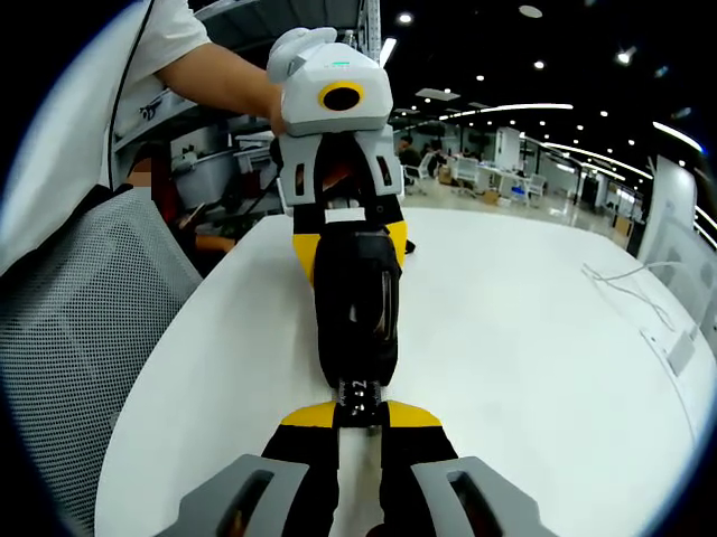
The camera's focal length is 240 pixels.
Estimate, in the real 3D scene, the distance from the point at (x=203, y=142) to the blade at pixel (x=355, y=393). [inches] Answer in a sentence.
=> The point at (x=203, y=142) and the blade at pixel (x=355, y=393) sit about 107.6 in from each other.
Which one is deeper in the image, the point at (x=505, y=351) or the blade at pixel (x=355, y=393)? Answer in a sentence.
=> In this photo, of the blade at pixel (x=355, y=393) and the point at (x=505, y=351), the more distant one is the point at (x=505, y=351).
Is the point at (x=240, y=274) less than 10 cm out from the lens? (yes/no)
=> no
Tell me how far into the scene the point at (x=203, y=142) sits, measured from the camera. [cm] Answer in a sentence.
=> Along the camera's viewing axis, the point at (x=203, y=142) is 171.2 cm out.
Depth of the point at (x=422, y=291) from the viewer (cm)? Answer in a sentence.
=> Looking through the camera, the point at (x=422, y=291) is about 23.1 cm away.
